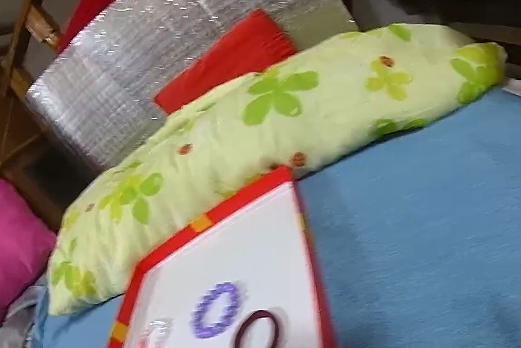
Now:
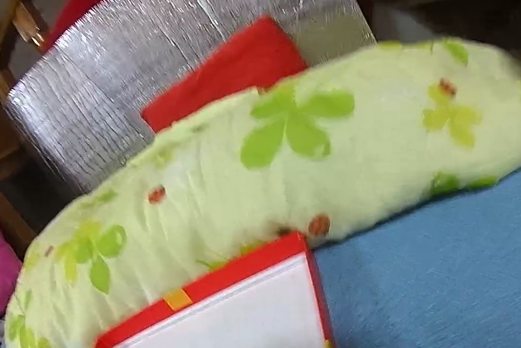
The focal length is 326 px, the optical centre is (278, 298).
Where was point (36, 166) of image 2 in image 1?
[58, 151]
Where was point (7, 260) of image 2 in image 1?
[39, 232]
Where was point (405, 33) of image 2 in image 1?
[380, 15]
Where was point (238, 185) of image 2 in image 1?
[242, 137]
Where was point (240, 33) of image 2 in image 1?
[237, 25]
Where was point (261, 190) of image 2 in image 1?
[258, 139]
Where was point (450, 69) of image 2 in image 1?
[391, 47]
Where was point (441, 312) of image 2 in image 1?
[378, 201]
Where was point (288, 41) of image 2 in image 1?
[279, 29]
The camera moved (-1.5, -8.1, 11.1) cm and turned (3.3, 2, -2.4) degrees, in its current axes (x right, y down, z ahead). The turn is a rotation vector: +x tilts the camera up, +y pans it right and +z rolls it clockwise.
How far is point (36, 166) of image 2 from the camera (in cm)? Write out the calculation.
Same point in image 1: (58, 151)
Lens distortion: too large to triangulate
Estimated depth ≈ 76.4 cm
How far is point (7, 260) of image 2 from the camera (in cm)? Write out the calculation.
Same point in image 1: (39, 232)
Lens distortion: too large to triangulate
Estimated depth ≈ 59.4 cm
